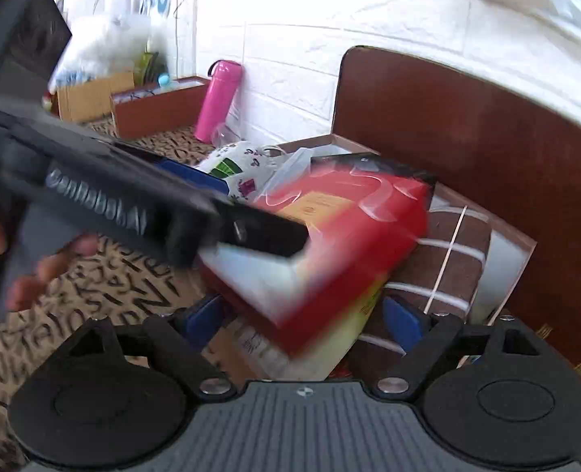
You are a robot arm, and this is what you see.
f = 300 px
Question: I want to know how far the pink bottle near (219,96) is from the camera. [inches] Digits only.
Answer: 24.3

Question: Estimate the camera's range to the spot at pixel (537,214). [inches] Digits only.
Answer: 9.1

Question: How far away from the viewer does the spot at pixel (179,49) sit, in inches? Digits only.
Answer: 34.1

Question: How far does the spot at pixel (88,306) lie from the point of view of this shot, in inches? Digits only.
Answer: 11.2

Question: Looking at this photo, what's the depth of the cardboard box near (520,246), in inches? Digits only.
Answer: 9.3

